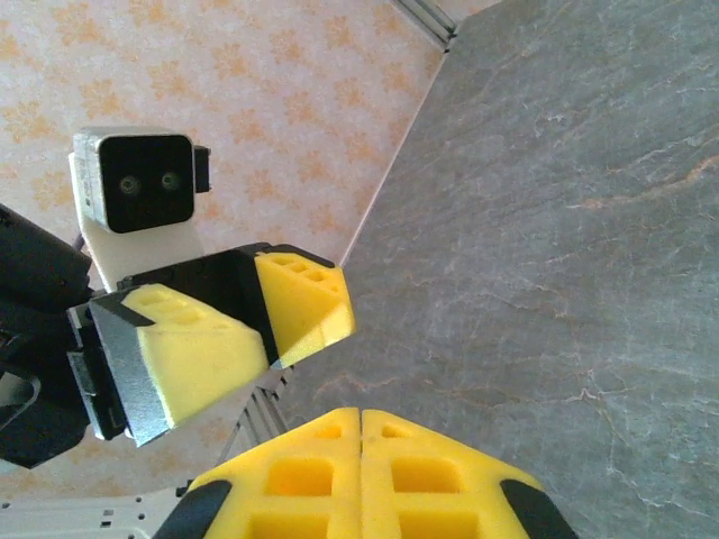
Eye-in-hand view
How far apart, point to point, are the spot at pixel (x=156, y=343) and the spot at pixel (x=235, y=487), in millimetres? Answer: 90 millimetres.
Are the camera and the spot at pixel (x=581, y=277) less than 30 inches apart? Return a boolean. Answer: True
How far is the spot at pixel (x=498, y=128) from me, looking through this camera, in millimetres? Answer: 529 millimetres.
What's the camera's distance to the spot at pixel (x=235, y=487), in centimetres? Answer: 6.1 centimetres.
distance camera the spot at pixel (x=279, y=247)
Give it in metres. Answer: 0.226 metres.
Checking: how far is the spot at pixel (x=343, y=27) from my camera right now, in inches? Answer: 28.5 inches.
